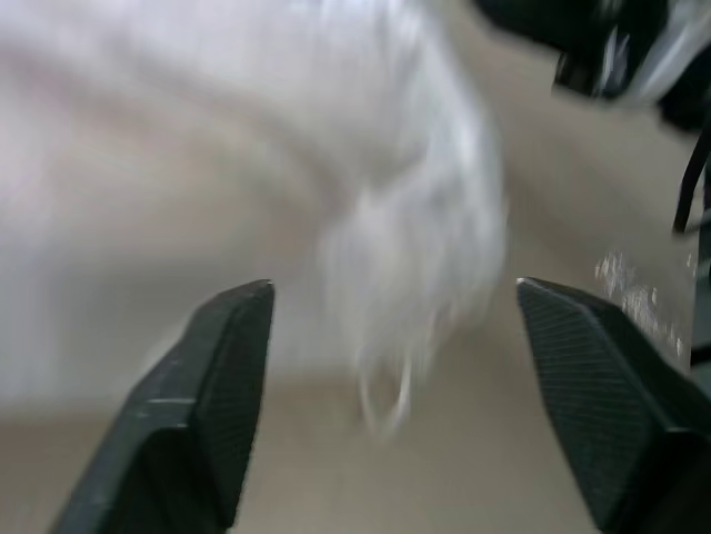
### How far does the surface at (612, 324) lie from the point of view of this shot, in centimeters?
The distance from the camera to the surface at (612, 324) is 7.2 centimeters.

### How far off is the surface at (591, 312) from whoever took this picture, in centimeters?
Along the camera's viewing axis, the surface at (591, 312) is 7.5 centimeters out.

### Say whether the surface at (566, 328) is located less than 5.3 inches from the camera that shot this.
yes

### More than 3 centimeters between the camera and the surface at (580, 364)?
yes

